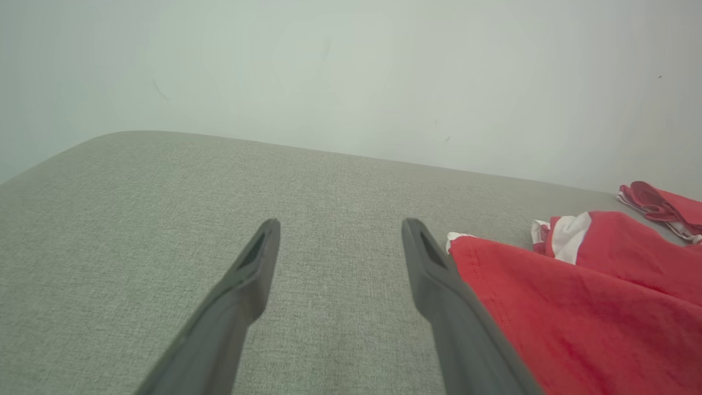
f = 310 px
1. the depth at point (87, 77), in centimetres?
~57 cm
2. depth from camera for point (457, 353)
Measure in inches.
~3 in
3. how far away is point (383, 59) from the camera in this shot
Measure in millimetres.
~578 mm
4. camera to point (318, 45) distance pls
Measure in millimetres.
~563 mm
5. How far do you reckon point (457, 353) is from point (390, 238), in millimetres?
~218 mm
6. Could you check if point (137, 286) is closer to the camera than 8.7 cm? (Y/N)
N
